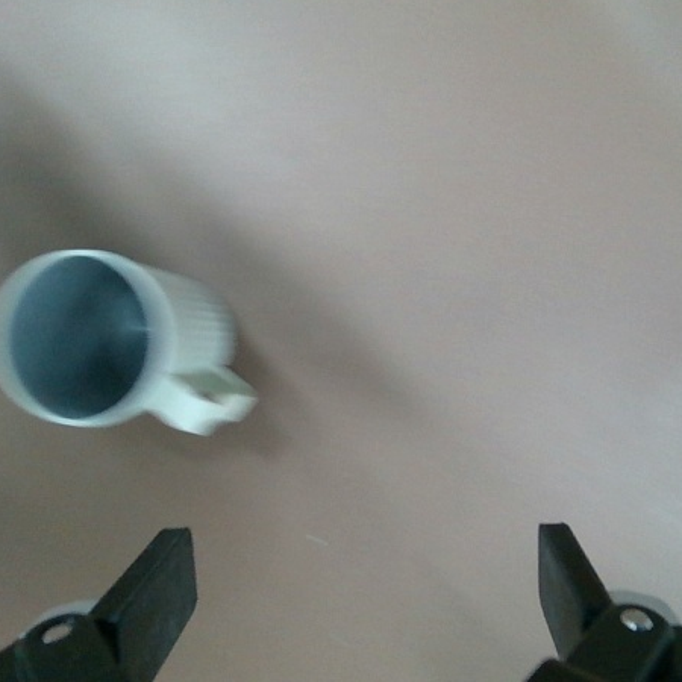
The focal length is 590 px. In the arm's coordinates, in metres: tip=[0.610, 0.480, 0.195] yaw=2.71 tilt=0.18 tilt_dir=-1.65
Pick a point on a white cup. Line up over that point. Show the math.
White cup: pixel (102, 340)
Where the gripper would land: (406, 434)
Offset right in the image ~ -0.165 m
Offset up in the image ~ 0.059 m
Image right, in the arm's axes = (cos(yaw), sin(yaw)) = (cos(2.71), sin(2.71)) = (-0.908, 0.418)
Image up, in the arm's axes = (-sin(yaw), cos(yaw)) = (-0.418, -0.908)
Move = offset right * image right + offset up * image up = -0.165 * (-0.908, 0.418) + 0.059 * (-0.418, -0.908) = (0.125, -0.123) m
Goal = tip + move = (0.610, 0.480) + (0.125, -0.123) = (0.735, 0.357) m
Distance to move = sqrt(0.125**2 + (-0.123)**2) = 0.175 m
Lined up to begin with (within 0.02 m)? 0.175 >= 0.02, so no
